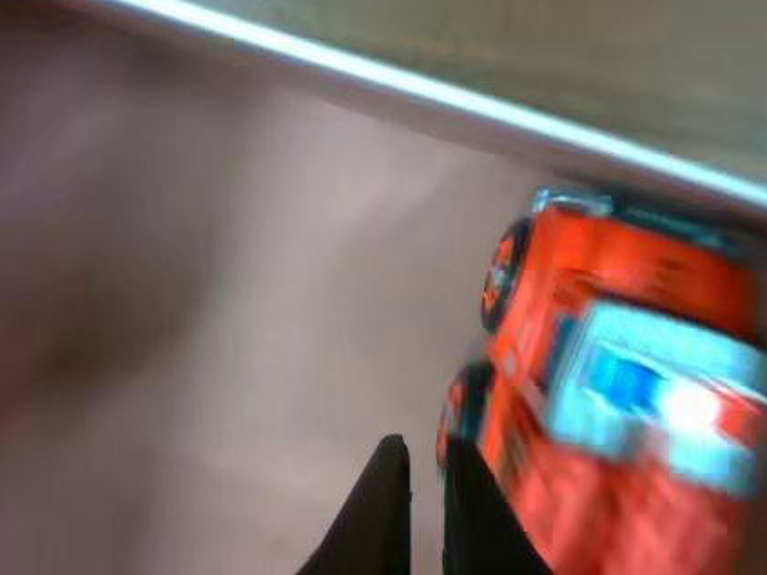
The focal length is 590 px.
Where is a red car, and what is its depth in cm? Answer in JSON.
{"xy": [611, 405], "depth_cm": 11.1}
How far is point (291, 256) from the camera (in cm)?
17.4
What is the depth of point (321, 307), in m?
0.18
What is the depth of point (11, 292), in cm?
17.6
